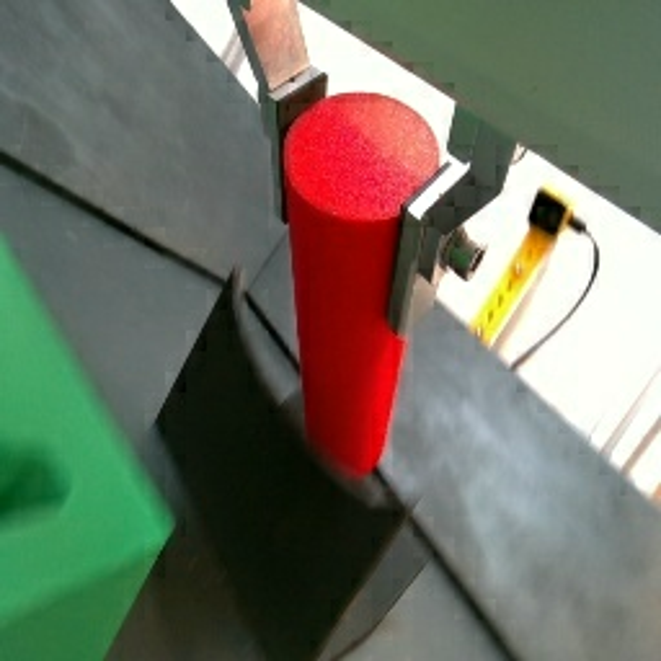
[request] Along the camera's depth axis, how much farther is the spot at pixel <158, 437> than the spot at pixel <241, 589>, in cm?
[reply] Around 3.6 centimeters
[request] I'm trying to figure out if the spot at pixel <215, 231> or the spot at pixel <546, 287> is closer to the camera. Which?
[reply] The spot at pixel <215, 231>
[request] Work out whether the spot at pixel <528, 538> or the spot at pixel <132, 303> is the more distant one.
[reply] The spot at pixel <528, 538>
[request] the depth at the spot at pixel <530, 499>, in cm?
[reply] Around 37.0 centimeters
